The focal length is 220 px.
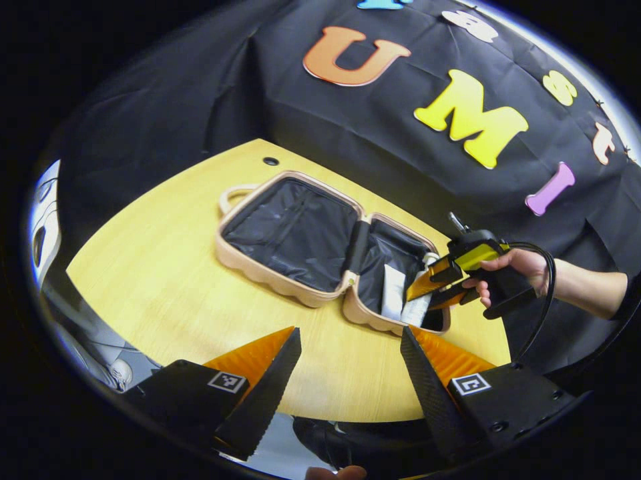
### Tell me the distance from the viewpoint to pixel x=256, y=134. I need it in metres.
Roughly 0.668 m.

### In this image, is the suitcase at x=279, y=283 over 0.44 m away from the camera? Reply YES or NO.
NO.

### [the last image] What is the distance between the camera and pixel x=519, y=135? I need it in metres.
Roughly 0.381 m.

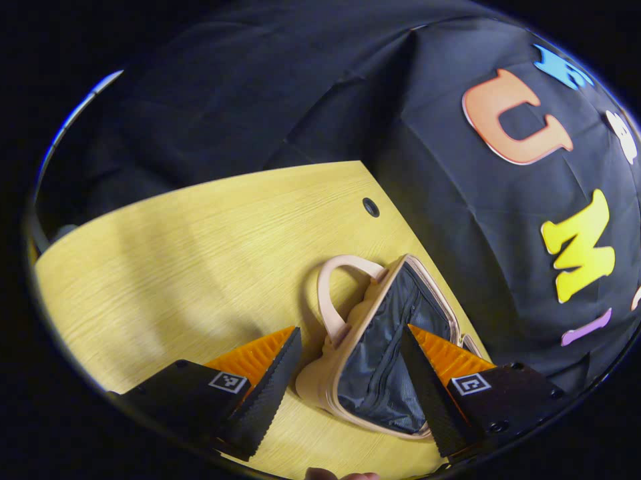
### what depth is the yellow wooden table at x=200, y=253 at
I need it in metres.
Roughly 0.170 m.

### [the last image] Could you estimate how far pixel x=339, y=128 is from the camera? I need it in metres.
Roughly 0.502 m.

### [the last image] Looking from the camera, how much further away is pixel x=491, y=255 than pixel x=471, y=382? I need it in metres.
Roughly 0.383 m.

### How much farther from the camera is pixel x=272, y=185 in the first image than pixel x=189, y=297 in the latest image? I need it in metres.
0.269 m.

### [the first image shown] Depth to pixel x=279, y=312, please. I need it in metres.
Roughly 0.291 m.

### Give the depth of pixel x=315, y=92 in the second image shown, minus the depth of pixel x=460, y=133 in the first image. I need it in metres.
-0.065 m.

